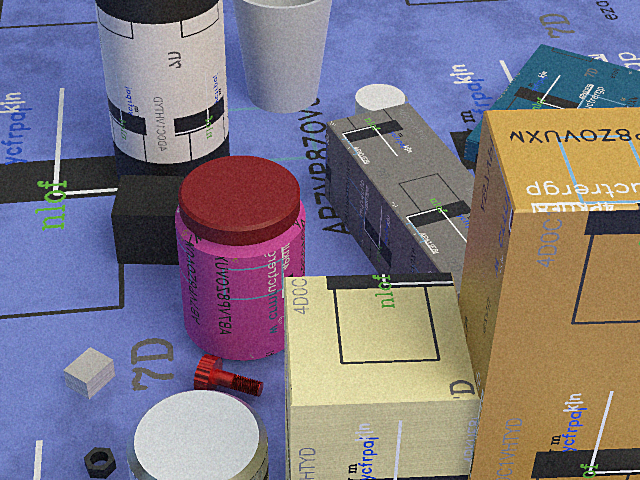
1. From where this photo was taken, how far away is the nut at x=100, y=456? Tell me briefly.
Approximately 66.0 cm.
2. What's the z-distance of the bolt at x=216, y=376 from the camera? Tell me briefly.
The camera is 69.3 cm from the bolt at x=216, y=376.
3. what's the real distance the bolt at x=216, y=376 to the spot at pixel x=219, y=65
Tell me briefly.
It's about 23.4 cm.
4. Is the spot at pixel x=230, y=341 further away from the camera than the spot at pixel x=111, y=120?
no
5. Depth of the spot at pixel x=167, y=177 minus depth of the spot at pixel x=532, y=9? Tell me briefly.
My estimate is -28.4 cm.
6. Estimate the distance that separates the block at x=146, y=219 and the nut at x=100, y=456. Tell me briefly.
About 17.8 cm.
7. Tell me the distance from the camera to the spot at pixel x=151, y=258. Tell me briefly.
I'd say 79.1 cm.
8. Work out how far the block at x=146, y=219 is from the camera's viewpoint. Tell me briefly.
76.8 cm or so.
